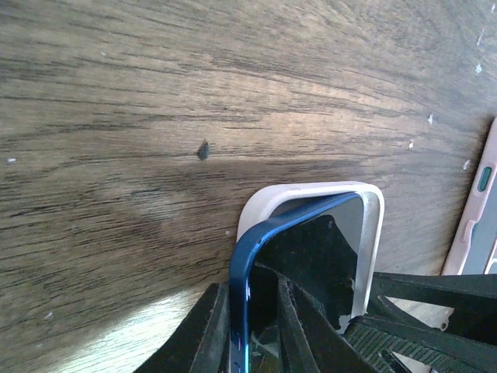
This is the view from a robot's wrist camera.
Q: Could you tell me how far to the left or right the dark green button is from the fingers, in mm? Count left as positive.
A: -175
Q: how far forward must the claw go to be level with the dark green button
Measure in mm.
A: 137
